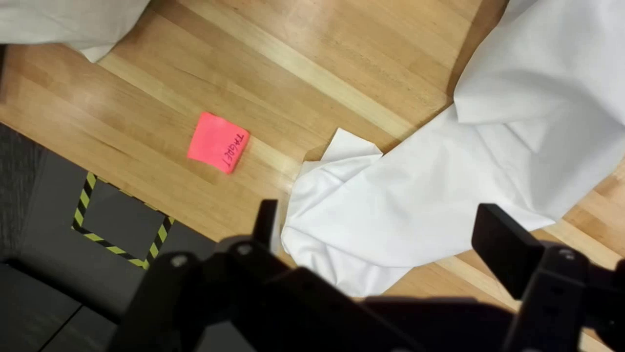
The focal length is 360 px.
> What's the distance from my viewpoint to the pink sticky note? Use a full sentence.
The photo places the pink sticky note at a depth of 0.511m.
> From this photo, how wide is the pink sticky note? Use a full sentence.
Edge to edge, the pink sticky note spans 0.072m.
